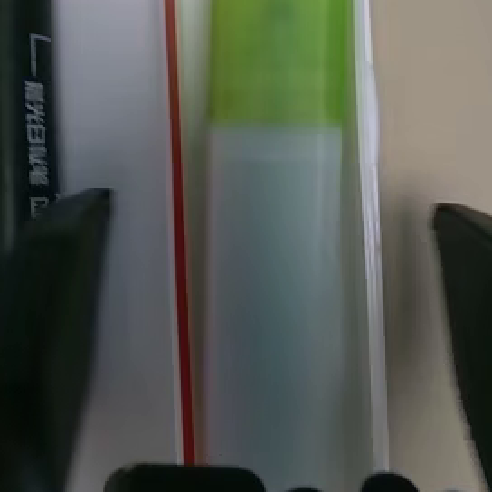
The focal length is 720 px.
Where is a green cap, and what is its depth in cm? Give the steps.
Location: (279, 60)
Edges: (212, 32), (348, 35)
Apparent span = √((348 − 212)² + (35 − 32)²) = 136 px
Physical span ≈ 2.6 cm
Distance from the camera = focal length × physical span / apparent span = 720 × 2.6 / 136 = 13.8 cm
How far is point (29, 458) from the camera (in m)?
0.080
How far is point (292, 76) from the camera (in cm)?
13.5
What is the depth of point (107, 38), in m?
0.148
